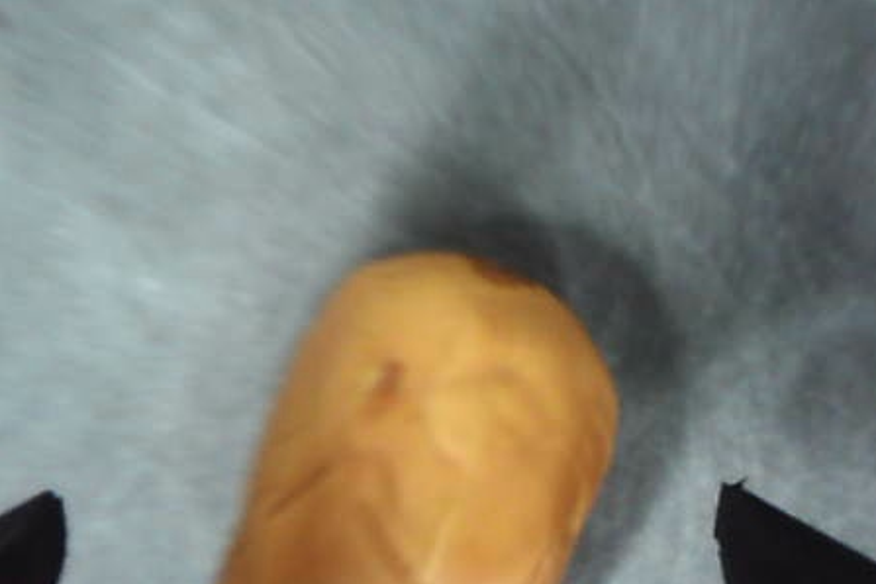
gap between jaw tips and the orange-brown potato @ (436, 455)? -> 0.6 inches.
